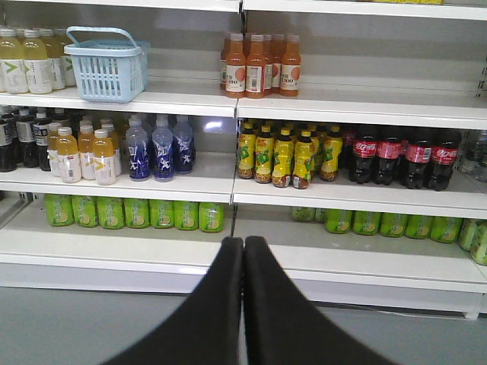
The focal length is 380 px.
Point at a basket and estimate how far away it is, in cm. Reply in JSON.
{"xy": [107, 64], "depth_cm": 106.4}
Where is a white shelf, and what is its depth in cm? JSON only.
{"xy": [191, 103], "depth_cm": 103.2}
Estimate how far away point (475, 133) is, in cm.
127.9
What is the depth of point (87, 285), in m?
1.382
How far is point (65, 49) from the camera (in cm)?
104.5
